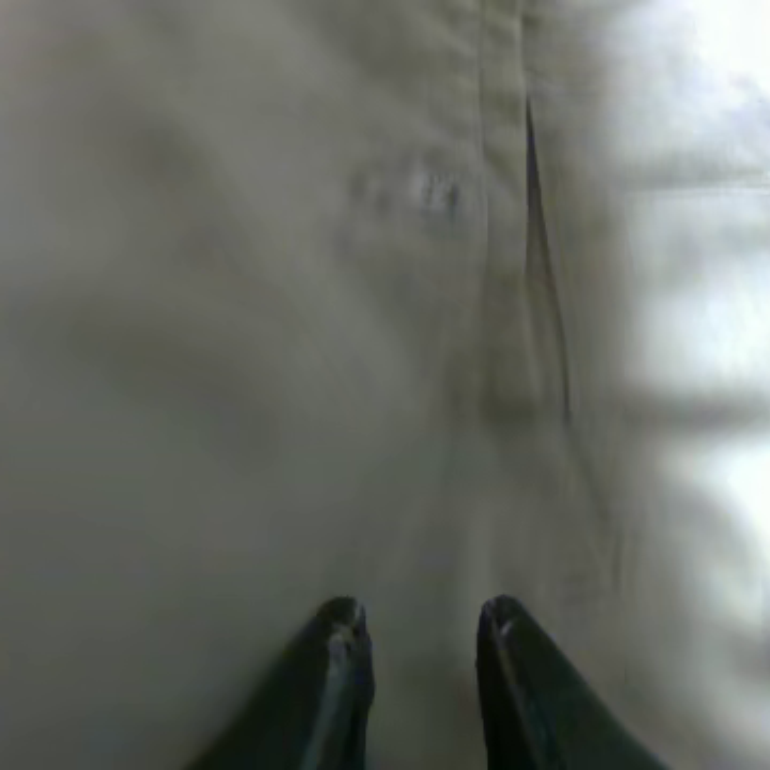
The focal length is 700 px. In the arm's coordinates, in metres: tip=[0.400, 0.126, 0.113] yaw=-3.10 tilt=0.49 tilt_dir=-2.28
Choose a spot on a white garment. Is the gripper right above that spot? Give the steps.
White garment: pixel (189, 371)
Where the gripper would land: (280, 453)
Gap right in the picture: about -0.026 m
Gap up in the picture: about 0.025 m
Picture right, in the arm's axes = (cos(yaw), sin(yaw)) = (cos(-3.10), sin(-3.10)) = (-0.999, -0.042)
Picture up, in the arm's axes = (-sin(yaw), cos(yaw)) = (0.042, -0.999)
Move = gap right * picture right + gap up * picture up = -0.026 * (-0.999, -0.042) + 0.025 * (0.042, -0.999) = (0.027, -0.024) m
New position = tip + move = (0.400, 0.126) + (0.027, -0.024) = (0.427, 0.102) m
Distance to move = sqrt(0.027^2 + (-0.024)^2) = 0.036 m
Lined up (within 0.02 m)? 0.036 >= 0.02, so no
